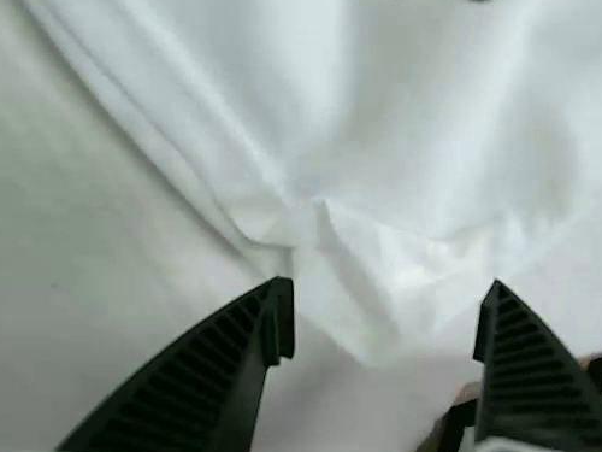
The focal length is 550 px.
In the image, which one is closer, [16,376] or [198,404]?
[198,404]

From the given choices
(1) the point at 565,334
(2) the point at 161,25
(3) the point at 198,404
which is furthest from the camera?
(1) the point at 565,334

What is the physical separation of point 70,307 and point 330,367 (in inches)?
3.57

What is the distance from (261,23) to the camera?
0.141 meters

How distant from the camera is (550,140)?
0.159 meters

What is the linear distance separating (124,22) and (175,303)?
88mm

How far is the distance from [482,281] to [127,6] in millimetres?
134

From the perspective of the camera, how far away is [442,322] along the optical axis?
0.627 ft

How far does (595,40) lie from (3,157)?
16.6cm

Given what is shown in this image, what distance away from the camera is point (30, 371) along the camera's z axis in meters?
0.192

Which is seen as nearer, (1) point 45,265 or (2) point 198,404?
(2) point 198,404

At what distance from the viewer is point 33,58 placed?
14.0cm

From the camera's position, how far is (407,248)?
175 mm

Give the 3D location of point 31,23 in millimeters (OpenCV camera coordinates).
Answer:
(-67, -50, 136)

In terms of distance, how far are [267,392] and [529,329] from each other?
11.9cm

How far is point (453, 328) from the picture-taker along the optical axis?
193 mm

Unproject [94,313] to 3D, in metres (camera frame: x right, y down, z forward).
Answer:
(-0.068, 0.029, 0.182)

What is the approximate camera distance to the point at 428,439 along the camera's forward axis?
22.0 centimetres

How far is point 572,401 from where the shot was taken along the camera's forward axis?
0.286ft

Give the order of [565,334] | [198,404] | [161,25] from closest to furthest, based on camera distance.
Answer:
1. [198,404]
2. [161,25]
3. [565,334]

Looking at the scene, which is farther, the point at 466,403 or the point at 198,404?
the point at 466,403

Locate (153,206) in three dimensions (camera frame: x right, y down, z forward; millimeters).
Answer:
(-44, -6, 163)

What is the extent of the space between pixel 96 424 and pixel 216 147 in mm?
88
